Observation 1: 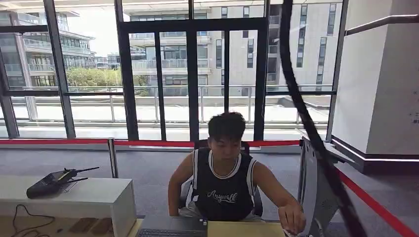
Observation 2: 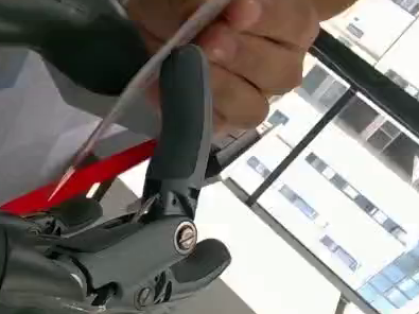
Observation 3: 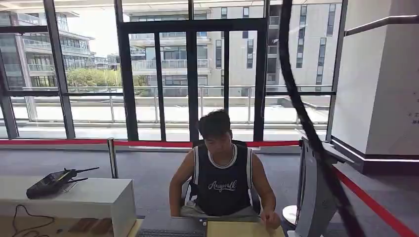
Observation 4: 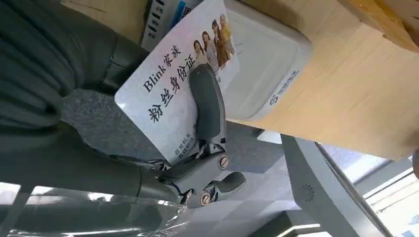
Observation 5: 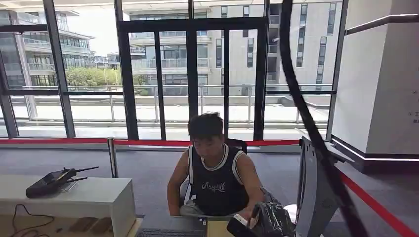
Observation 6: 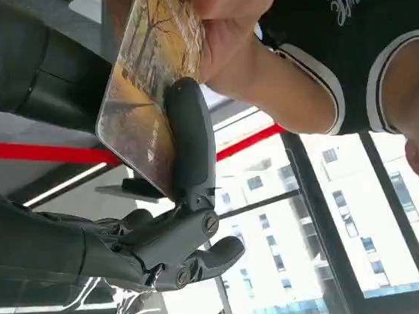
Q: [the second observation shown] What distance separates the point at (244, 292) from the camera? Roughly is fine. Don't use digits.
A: Two hundred ninety-one centimetres.
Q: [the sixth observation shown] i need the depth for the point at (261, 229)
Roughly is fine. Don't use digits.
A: Three hundred thirty-two centimetres.
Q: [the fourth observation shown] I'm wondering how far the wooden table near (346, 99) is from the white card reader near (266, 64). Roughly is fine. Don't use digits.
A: Seventeen centimetres.
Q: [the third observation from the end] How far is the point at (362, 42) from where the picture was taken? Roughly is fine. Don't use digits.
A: Twenty-one centimetres.
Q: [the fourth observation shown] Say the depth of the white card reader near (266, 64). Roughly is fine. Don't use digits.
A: Sixteen centimetres.
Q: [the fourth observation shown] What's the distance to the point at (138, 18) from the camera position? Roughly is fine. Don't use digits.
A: Fourteen centimetres.
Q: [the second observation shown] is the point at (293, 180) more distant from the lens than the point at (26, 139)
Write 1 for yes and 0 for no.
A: 1
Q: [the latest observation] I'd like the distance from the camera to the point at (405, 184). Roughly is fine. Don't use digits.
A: Two hundred sixty-two centimetres.
